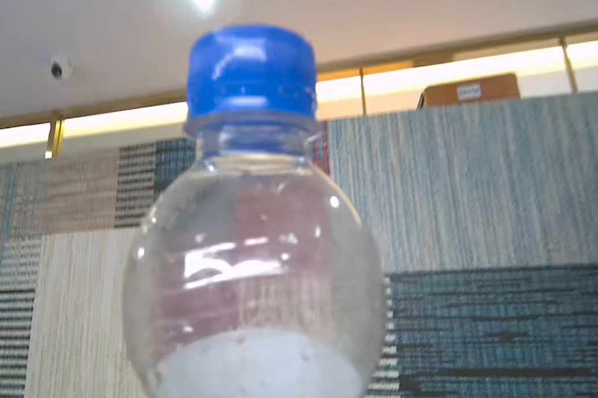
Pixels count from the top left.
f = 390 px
### width of the cap in inches?
approximately 0.7 inches

### What is the longest dimension of the cap in inches?
approximately 1.0 inches

